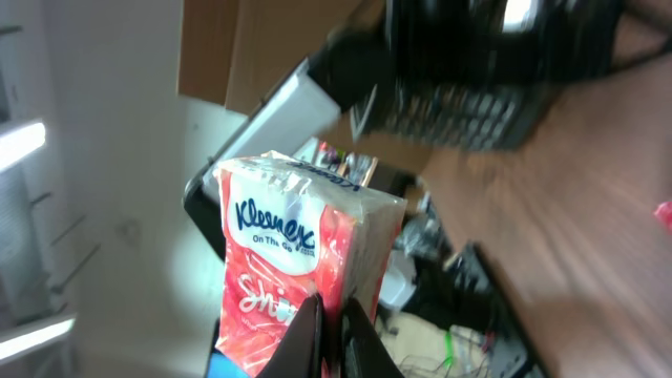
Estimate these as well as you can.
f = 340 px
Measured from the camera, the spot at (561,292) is 1.4 feet away.
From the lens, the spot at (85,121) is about 8.8 feet away.
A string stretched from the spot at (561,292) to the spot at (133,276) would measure 11.5 feet.
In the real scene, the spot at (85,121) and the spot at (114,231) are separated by 3.2 feet, point to point.
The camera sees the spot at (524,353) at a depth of 1.4 feet.
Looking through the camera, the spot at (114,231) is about 9.8 feet away.
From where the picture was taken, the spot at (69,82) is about 8.5 feet away.
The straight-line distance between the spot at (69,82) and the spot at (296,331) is 10.9 feet.
